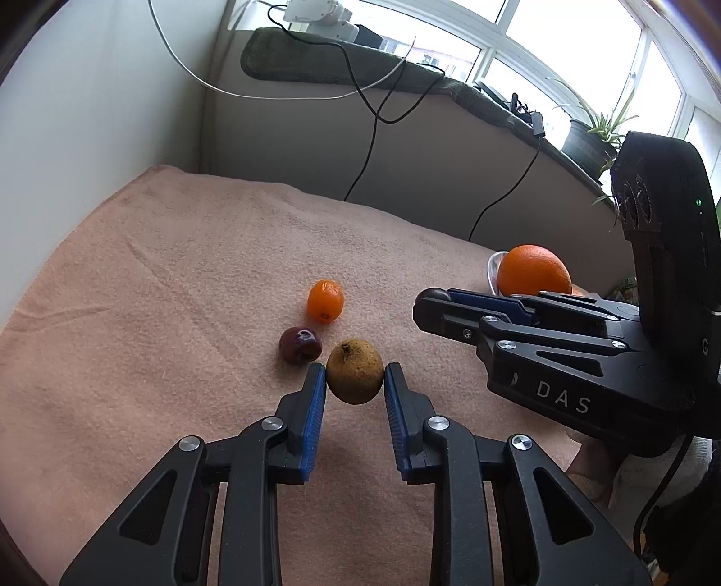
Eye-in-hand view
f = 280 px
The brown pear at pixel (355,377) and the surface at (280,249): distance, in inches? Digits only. 5.4
